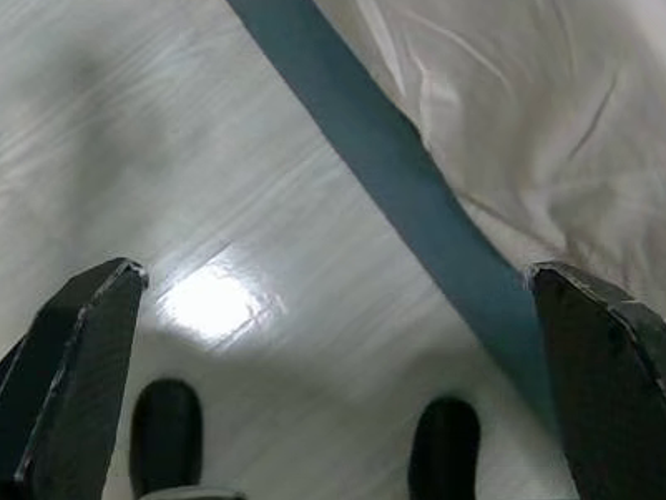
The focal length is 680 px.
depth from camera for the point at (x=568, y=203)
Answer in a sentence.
The camera is separated from the point at (x=568, y=203) by 37cm.
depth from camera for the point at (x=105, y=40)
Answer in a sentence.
The camera is separated from the point at (x=105, y=40) by 65cm.
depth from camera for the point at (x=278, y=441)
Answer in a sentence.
The camera is separated from the point at (x=278, y=441) by 65cm.
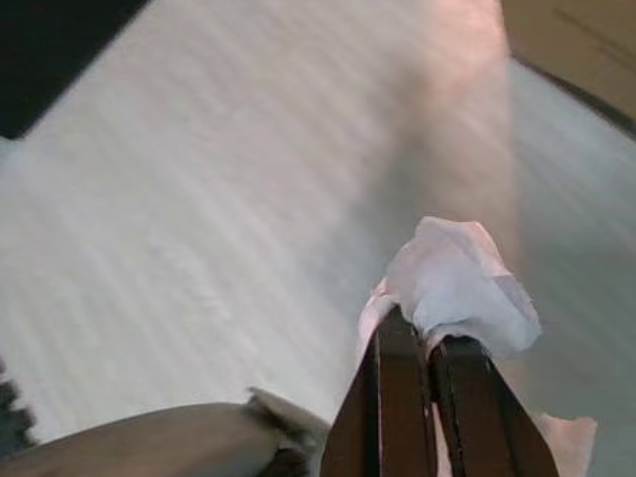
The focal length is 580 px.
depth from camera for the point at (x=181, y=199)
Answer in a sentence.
The camera is separated from the point at (x=181, y=199) by 79cm.
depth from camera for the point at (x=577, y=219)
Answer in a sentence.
The camera is separated from the point at (x=577, y=219) by 56cm.
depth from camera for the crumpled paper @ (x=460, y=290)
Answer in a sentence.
The camera is separated from the crumpled paper @ (x=460, y=290) by 9cm.
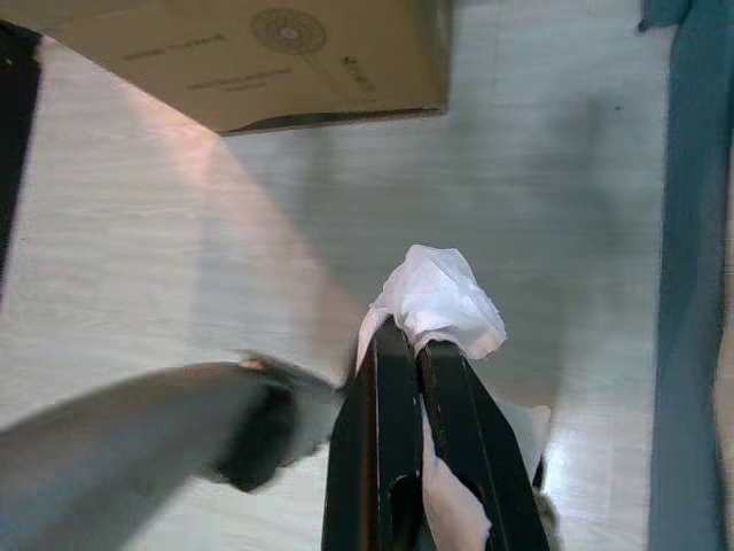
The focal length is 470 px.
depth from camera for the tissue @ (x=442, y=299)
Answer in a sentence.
The camera is separated from the tissue @ (x=442, y=299) by 10cm.
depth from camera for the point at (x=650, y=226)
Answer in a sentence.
The camera is separated from the point at (x=650, y=226) by 55cm.
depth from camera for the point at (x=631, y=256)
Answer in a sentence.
The camera is separated from the point at (x=631, y=256) by 55cm.
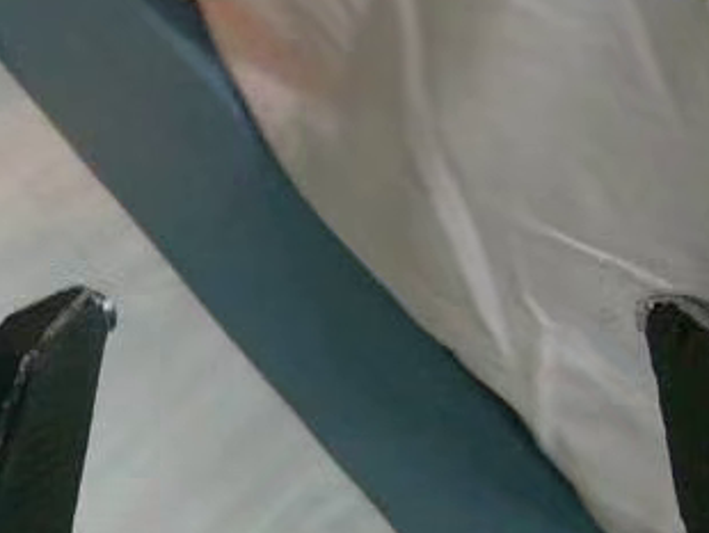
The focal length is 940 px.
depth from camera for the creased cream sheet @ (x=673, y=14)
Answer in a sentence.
The camera is separated from the creased cream sheet @ (x=673, y=14) by 27cm.
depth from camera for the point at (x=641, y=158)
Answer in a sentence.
The camera is separated from the point at (x=641, y=158) by 29cm.
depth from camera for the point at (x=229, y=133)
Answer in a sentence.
The camera is separated from the point at (x=229, y=133) by 47cm.
